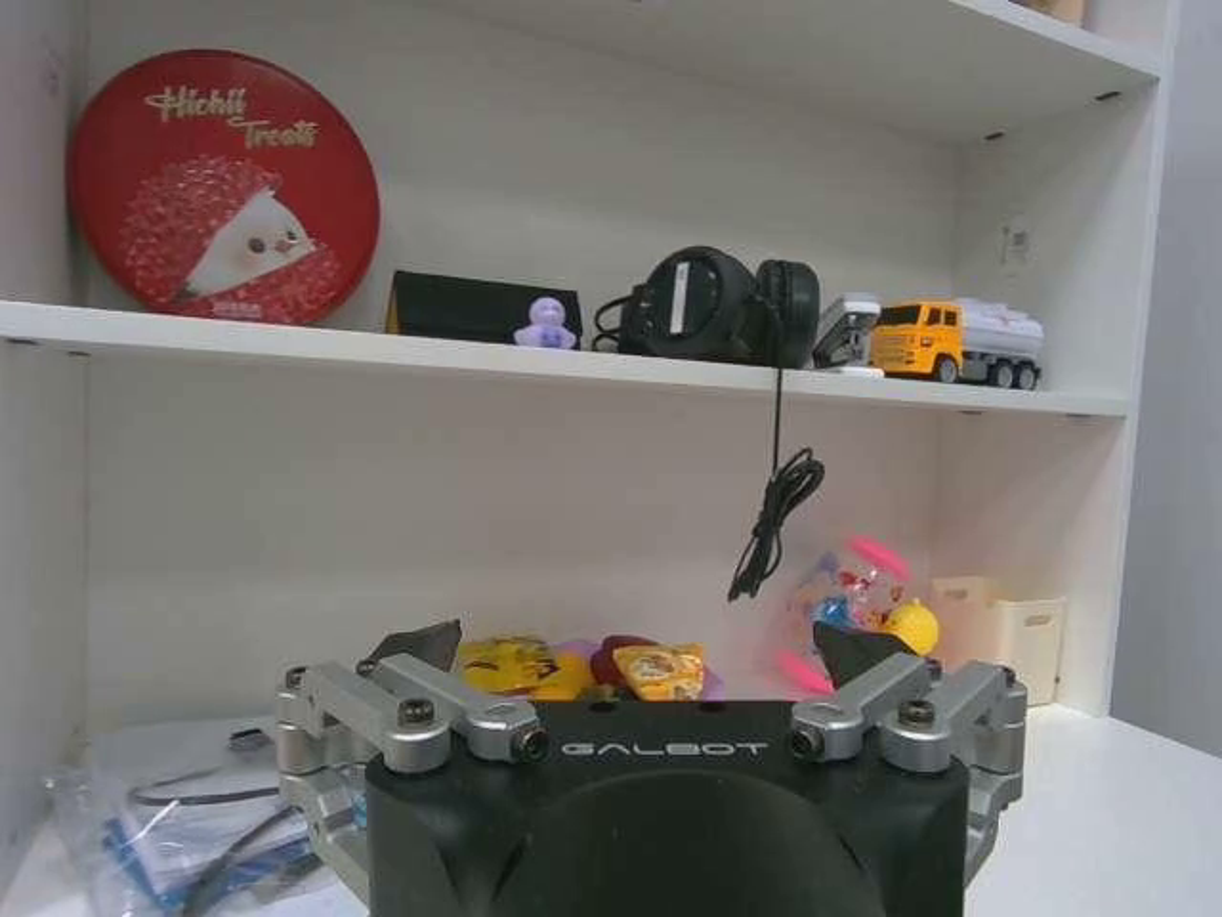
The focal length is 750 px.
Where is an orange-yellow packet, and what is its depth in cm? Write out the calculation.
Position in the image: (663, 673)
Endpoints: (623, 672), (703, 672)
Size in the image = 703 - 623 = 80 px
Physical size: about 7.0 cm
Depth = focal length * physical size / size in the image = 750 * 7.0 / 80 = 65.6 cm
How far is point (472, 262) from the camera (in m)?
0.72
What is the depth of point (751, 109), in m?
0.83
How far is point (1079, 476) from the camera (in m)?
0.82
